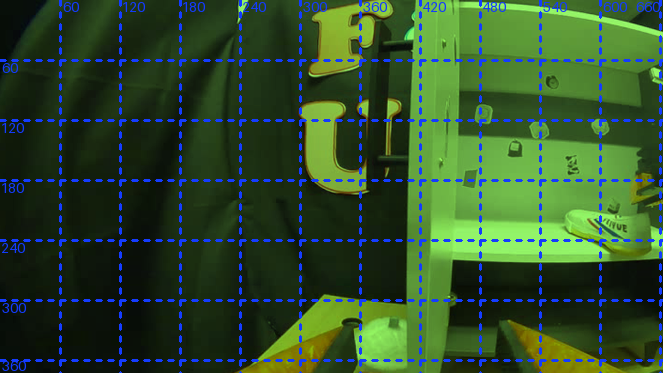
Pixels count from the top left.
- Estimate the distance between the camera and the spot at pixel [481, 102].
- Roughly 25.2 in.
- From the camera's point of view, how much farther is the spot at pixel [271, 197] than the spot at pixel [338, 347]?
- Roughly 37.1 in.
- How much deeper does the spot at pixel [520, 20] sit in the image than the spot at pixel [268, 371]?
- Roughly 10.7 in.
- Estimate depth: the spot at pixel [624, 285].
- Roughly 17.5 in.
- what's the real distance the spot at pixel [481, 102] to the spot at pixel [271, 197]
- Roughly 30.3 in.
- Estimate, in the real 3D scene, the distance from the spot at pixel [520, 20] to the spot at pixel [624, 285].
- Roughly 29.9 in.
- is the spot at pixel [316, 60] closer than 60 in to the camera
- Yes.
